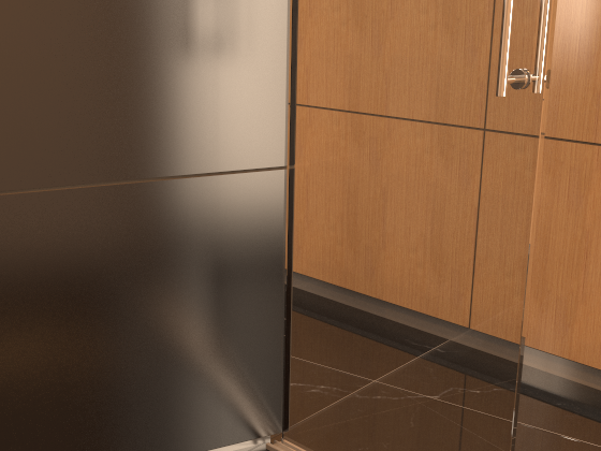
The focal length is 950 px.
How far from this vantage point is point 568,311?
365cm

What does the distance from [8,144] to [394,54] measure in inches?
40.4

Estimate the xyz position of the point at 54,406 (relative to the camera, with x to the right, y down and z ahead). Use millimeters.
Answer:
(-698, 512, 2647)

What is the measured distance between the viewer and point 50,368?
2619 millimetres

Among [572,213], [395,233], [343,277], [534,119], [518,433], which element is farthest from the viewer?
[572,213]

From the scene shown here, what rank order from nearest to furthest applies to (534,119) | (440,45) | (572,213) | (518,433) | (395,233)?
(534,119) → (440,45) → (395,233) → (518,433) → (572,213)

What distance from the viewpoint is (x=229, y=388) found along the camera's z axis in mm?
2952

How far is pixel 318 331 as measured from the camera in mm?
2890

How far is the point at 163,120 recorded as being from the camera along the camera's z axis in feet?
8.69

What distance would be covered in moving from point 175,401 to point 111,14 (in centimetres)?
115

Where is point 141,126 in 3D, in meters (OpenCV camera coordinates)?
(-0.44, -0.27, 2.62)

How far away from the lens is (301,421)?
301 centimetres

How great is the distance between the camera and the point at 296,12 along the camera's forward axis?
277cm

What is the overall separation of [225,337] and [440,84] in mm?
1028

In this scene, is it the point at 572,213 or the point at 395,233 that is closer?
the point at 395,233

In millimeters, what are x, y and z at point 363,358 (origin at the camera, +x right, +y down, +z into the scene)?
(182, 386, 2760)

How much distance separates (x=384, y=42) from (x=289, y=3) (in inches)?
15.4

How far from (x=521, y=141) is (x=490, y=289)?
0.38m

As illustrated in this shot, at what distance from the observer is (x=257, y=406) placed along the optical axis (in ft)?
9.92

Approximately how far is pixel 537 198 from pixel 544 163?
143cm

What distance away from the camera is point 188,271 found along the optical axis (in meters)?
2.79

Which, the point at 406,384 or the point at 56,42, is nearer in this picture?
the point at 56,42

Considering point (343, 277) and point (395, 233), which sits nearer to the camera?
point (395, 233)
